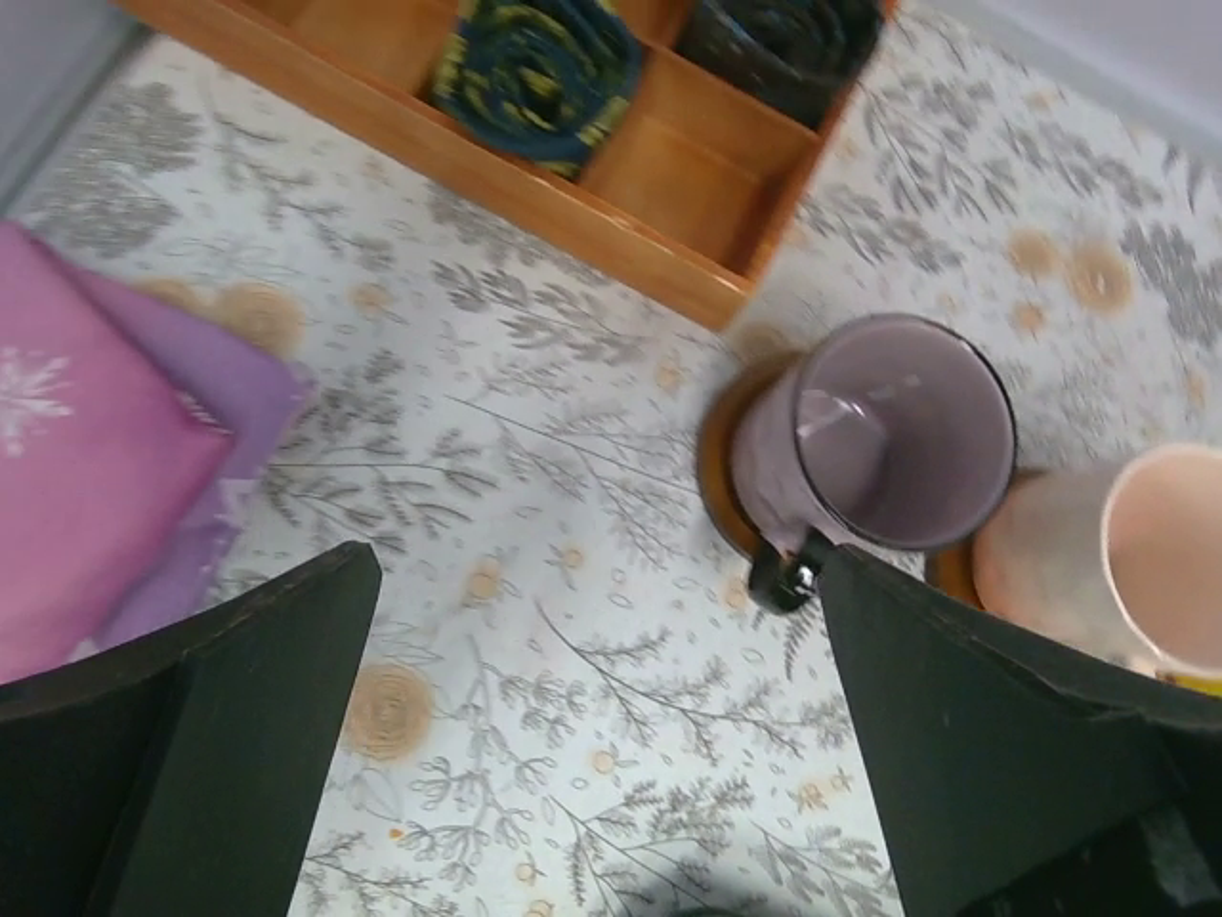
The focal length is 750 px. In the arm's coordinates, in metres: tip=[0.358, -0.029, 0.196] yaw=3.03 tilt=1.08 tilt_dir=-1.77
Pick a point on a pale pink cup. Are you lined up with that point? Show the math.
Pale pink cup: pixel (1100, 558)
Where the gripper would land, going straight down: (534, 592)
Error right in the picture ≈ 0.201 m
Error up in the picture ≈ 0.009 m
Picture right, in the arm's axes = (cos(yaw), sin(yaw)) = (cos(3.03), sin(3.03)) = (-0.994, 0.111)
Picture up, in the arm's axes = (-sin(yaw), cos(yaw)) = (-0.111, -0.994)
Move = error right · picture right + error up · picture up = 0.201 · (-0.994, 0.111) + 0.009 · (-0.111, -0.994) = (-0.201, 0.013) m
Target = tip + move = (0.358, -0.029) + (-0.201, 0.013) = (0.157, -0.016) m
Distance to move = √((-0.201)² + 0.013²) = 0.201 m
Lined up (within 0.02 m)? 0.201 ≥ 0.02, so no
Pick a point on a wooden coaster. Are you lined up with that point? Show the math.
Wooden coaster: pixel (732, 405)
Where the gripper would land, going straight down: (534, 592)
Error right in the picture ≈ 0.091 m
Error up in the picture ≈ 0.088 m
Picture right, in the arm's axes = (cos(yaw), sin(yaw)) = (cos(3.03), sin(3.03)) = (-0.994, 0.111)
Picture up, in the arm's axes = (-sin(yaw), cos(yaw)) = (-0.111, -0.994)
Move = error right · picture right + error up · picture up = 0.091 · (-0.994, 0.111) + 0.088 · (-0.111, -0.994) = (-0.100, -0.077) m
Target = tip + move = (0.358, -0.029) + (-0.100, -0.077) = (0.258, -0.106) m
Distance to move = √((-0.100)² + (-0.077)²) = 0.126 m
Lined up (within 0.02 m)? 0.126 ≥ 0.02, so no
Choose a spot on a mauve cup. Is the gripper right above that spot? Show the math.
Mauve cup: pixel (881, 444)
Where the gripper would land, going straight down: (534, 592)
Error right in the picture ≈ 0.161 m
Error up in the picture ≈ 0.070 m
Picture right, in the arm's axes = (cos(yaw), sin(yaw)) = (cos(3.03), sin(3.03)) = (-0.994, 0.111)
Picture up, in the arm's axes = (-sin(yaw), cos(yaw)) = (-0.111, -0.994)
Move = error right · picture right + error up · picture up = 0.161 · (-0.994, 0.111) + 0.070 · (-0.111, -0.994) = (-0.168, -0.052) m
Target = tip + move = (0.358, -0.029) + (-0.168, -0.052) = (0.190, -0.081) m
Distance to move = √((-0.168)² + (-0.052)²) = 0.176 m
Lined up (within 0.02 m)? 0.176 ≥ 0.02, so no
